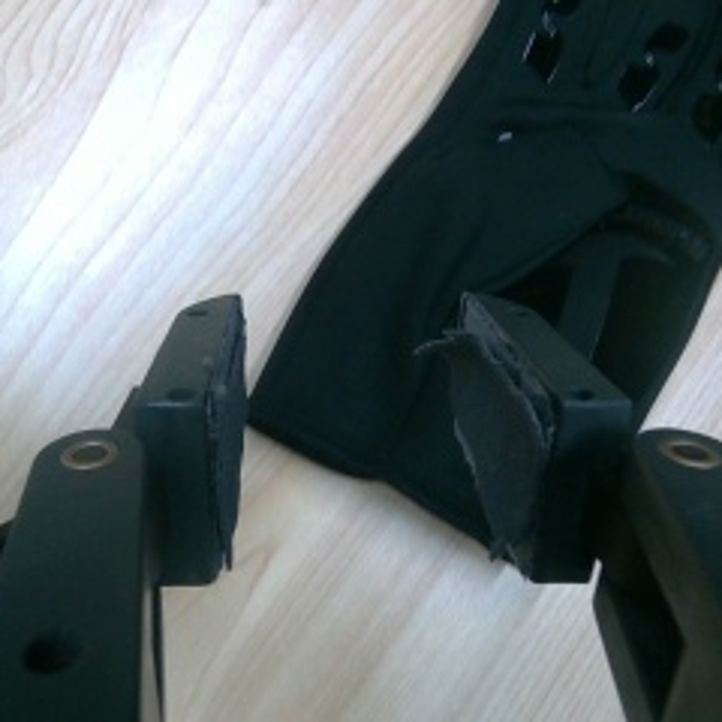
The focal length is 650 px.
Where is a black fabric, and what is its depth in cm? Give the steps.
Pixel: (585, 157)
Edge pixels: (405, 151), (692, 316)
Size in the image = sqrt((692 - 405)**2 + (316 - 151)**2) = 331 px
True size ~ 9.4 cm
Distance from the camera = focal length * true size / size in the image = 650 * 9.4 / 331 = 18.5 cm
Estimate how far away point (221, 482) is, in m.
0.085
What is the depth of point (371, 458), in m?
0.171
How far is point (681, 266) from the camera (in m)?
0.183
